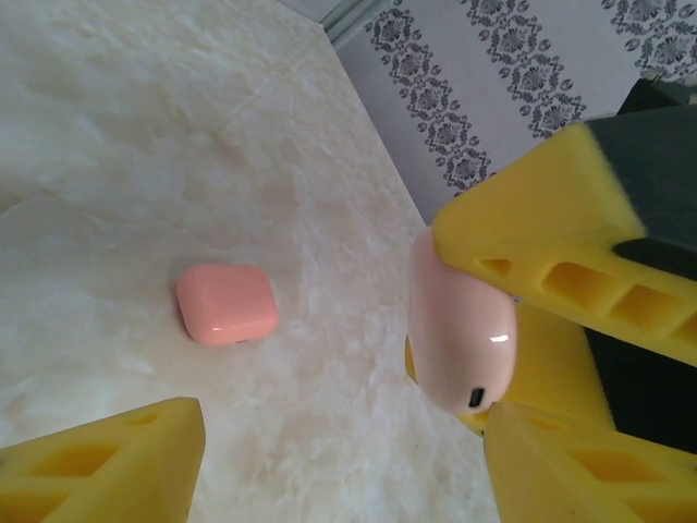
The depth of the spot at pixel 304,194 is 37 centimeters.
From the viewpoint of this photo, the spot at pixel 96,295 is 19 centimeters away.
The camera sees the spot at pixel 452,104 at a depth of 62 centimeters.
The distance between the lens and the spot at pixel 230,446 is 21 centimeters.
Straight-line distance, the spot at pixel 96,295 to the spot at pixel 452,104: 56 centimeters.
